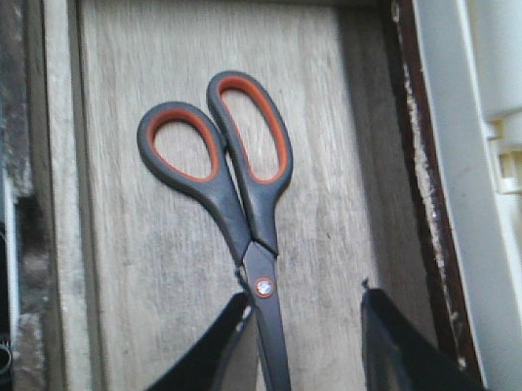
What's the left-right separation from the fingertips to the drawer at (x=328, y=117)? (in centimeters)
right by 1 cm
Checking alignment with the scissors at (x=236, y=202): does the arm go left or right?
left
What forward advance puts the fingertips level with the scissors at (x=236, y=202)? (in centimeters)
13 cm
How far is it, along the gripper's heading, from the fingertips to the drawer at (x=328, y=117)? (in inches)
7 in
